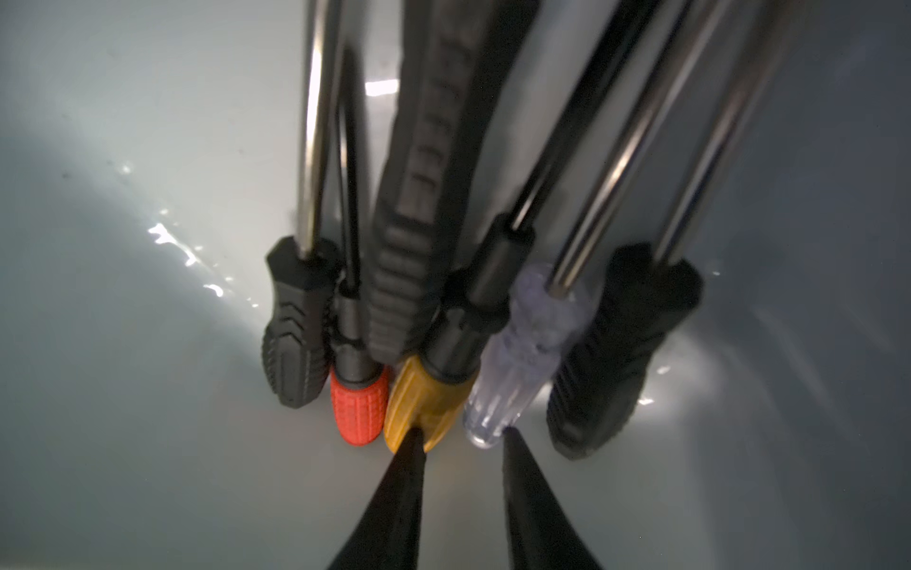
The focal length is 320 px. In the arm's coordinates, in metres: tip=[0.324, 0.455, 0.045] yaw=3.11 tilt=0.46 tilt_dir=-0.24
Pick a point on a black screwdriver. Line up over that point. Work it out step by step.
Black screwdriver: at (296, 339)
Going straight down, the gripper lands at: (491, 417)
Gap right in the image ≈ -0.049 m
Gap up in the image ≈ 0.033 m
Image right, in the arm's axes = (cos(yaw), sin(yaw)) = (cos(3.11), sin(3.11)) = (-1.000, 0.032)
Image up, in the arm's axes = (-sin(yaw), cos(yaw)) = (-0.032, -1.000)
Move = gap right × image right + gap up × image up = -0.049 × (-1.000, 0.032) + 0.033 × (-0.032, -1.000) = (0.048, -0.035) m
Target = tip + move = (0.324, 0.455) + (0.048, -0.035) = (0.372, 0.420) m
Length of the move = √(0.048² + (-0.035)²) = 0.059 m
Lined up to begin with (within 0.02 m)? 0.059 ≥ 0.02, so no
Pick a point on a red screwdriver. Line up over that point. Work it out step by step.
Red screwdriver: at (357, 410)
Going straight down, the gripper lands at: (491, 417)
Gap right in the image ≈ -0.042 m
Gap up in the image ≈ 0.002 m
Image right, in the arm's axes = (cos(yaw), sin(yaw)) = (cos(3.11), sin(3.11)) = (-1.000, 0.032)
Image up, in the arm's axes = (-sin(yaw), cos(yaw)) = (-0.032, -1.000)
Move = gap right × image right + gap up × image up = -0.042 × (-1.000, 0.032) + 0.002 × (-0.032, -1.000) = (0.042, -0.003) m
Target = tip + move = (0.324, 0.455) + (0.042, -0.003) = (0.366, 0.452) m
Length of the move = √(0.042² + (-0.003)²) = 0.042 m
Lined up to begin with (within 0.02 m)? 0.042 ≥ 0.02, so no
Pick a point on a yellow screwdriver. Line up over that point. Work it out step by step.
Yellow screwdriver: at (424, 410)
Going straight down, the gripper lands at: (491, 417)
Gap right in the image ≈ -0.015 m
Gap up in the image ≈ 0.012 m
Image right, in the arm's axes = (cos(yaw), sin(yaw)) = (cos(3.11), sin(3.11)) = (-1.000, 0.032)
Image up, in the arm's axes = (-sin(yaw), cos(yaw)) = (-0.032, -1.000)
Move = gap right × image right + gap up × image up = -0.015 × (-1.000, 0.032) + 0.012 × (-0.032, -1.000) = (0.015, -0.012) m
Target = tip + move = (0.324, 0.455) + (0.015, -0.012) = (0.339, 0.443) m
Length of the move = √(0.015² + (-0.012)²) = 0.019 m
Lined up to begin with (within 0.02 m)? 0.019 < 0.02, so yes
